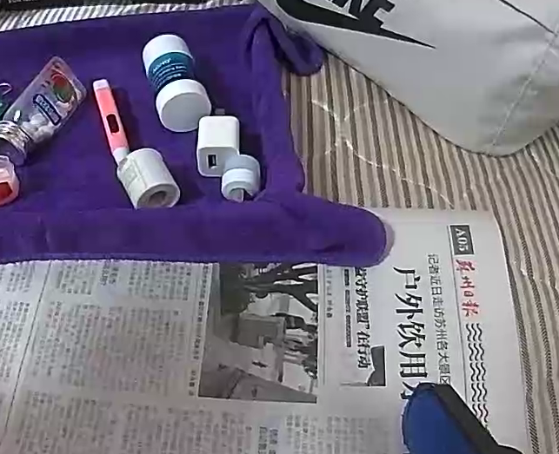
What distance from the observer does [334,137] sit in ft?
1.23

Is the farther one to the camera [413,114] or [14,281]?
[413,114]

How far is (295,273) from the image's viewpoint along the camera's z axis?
11.89 inches

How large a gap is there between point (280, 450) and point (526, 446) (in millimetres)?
133

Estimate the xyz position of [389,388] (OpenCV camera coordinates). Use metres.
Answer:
(0.059, 0.082, 0.265)

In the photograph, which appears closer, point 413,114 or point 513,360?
point 513,360

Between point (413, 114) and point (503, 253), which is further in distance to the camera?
point (413, 114)

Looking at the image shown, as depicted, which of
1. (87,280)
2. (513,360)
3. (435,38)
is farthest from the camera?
(435,38)

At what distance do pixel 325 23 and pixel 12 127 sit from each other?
243mm

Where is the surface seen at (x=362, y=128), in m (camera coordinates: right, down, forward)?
(0.062, -0.070, 0.381)

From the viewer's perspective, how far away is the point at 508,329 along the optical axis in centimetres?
28.0

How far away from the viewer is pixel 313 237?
29.2 cm

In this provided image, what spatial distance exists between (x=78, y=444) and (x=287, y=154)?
0.20 meters

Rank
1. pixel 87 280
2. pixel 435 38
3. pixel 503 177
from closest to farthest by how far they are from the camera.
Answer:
pixel 87 280, pixel 435 38, pixel 503 177

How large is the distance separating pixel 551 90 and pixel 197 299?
0.26 m

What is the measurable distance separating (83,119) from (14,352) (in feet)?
0.60

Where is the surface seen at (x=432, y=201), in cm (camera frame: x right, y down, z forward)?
(10.2, -1.7, 34.5)

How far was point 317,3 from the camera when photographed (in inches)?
15.09

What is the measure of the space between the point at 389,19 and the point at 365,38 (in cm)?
2.9

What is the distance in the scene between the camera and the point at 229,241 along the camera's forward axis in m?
0.29

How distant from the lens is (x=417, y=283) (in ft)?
0.98

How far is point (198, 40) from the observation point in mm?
405

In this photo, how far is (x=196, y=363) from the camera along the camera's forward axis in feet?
0.88
